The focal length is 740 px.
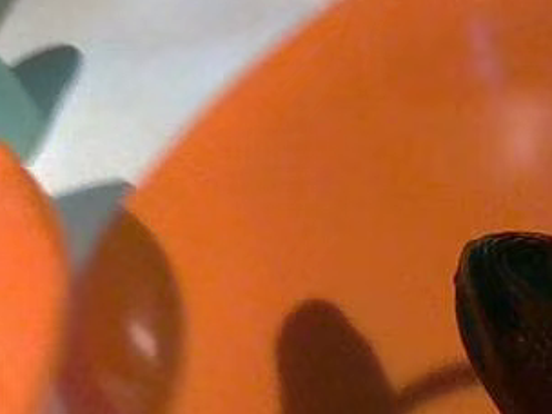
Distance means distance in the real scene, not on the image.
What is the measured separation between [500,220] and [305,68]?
0.327 ft

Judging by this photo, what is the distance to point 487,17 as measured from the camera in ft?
0.817

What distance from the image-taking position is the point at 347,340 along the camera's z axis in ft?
0.621

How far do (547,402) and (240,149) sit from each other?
0.591 feet

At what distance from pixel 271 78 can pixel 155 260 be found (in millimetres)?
83

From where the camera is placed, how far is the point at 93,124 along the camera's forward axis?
341mm

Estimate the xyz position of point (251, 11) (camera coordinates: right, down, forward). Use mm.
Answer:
(-12, -91, 343)

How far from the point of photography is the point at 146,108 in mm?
327

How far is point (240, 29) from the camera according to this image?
33.5 centimetres

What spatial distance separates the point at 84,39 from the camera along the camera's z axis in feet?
1.345

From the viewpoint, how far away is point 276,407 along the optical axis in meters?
0.183

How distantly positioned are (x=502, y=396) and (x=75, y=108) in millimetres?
305

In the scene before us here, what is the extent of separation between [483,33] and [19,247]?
0.526ft

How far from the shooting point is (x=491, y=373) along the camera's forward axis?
0.321ft

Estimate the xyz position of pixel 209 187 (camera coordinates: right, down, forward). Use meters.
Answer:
(-0.023, -0.007, 0.248)

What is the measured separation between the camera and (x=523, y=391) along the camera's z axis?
0.090 meters

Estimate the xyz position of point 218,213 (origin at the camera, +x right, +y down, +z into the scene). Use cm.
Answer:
(-1.9, 0.2, 23.9)

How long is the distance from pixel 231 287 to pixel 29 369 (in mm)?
72
